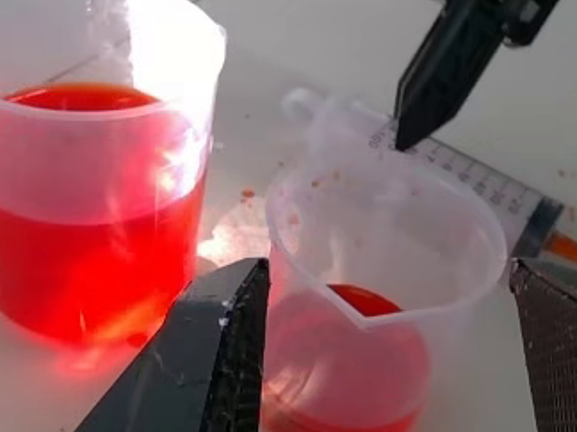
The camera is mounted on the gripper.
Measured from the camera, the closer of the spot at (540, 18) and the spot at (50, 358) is the spot at (50, 358).
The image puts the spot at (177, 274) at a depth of 0.289 meters.
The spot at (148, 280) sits 0.274 meters from the camera.
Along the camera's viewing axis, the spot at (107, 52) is 0.289 meters out.
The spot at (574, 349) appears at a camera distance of 0.079 meters.
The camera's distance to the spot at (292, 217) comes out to 0.253 meters.
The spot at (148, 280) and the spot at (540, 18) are 0.215 meters apart.
